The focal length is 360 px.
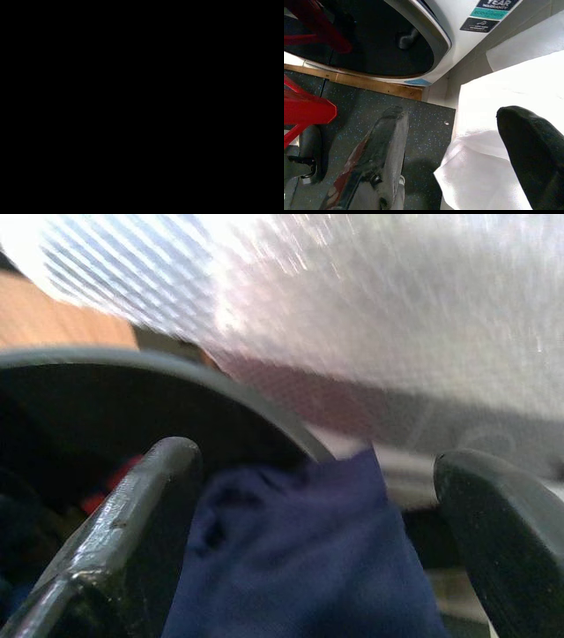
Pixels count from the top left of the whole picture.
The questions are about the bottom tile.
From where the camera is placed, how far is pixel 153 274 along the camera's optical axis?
158 mm

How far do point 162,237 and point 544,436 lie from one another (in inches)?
8.48

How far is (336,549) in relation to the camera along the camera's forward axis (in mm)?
125

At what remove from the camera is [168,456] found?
3.29 inches

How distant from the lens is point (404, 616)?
0.371 ft

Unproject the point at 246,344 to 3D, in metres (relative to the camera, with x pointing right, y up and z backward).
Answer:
(-0.019, 0.040, -0.181)

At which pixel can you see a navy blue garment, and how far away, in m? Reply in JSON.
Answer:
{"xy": [299, 568], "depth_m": 0.123}

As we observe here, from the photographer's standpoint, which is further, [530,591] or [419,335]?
[419,335]

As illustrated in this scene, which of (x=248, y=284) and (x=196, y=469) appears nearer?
(x=196, y=469)

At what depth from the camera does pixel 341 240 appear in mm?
125

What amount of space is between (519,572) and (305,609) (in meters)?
0.069

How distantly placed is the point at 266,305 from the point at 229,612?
0.397 feet

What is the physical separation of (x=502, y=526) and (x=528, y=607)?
0.014m

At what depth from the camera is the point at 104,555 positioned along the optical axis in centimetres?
5.7

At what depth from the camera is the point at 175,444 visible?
9.1 cm

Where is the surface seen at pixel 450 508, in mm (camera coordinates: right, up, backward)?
(42, -21, -91)

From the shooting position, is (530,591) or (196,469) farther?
(196,469)

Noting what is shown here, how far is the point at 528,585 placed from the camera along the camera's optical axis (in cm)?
6.4
